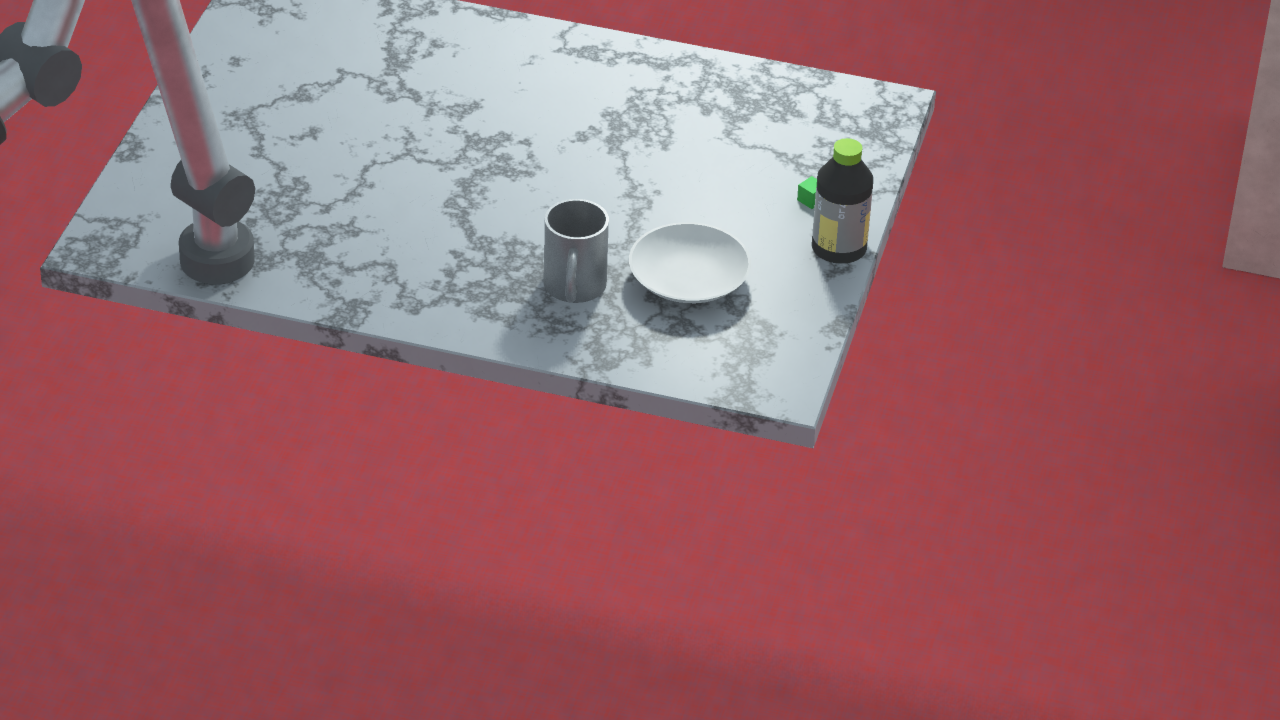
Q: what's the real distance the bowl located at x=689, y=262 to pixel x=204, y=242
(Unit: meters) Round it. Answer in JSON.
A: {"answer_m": 0.5}
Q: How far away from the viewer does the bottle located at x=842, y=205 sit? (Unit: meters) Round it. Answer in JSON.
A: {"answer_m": 3.7}
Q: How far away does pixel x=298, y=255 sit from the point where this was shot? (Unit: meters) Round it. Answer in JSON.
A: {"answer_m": 3.8}
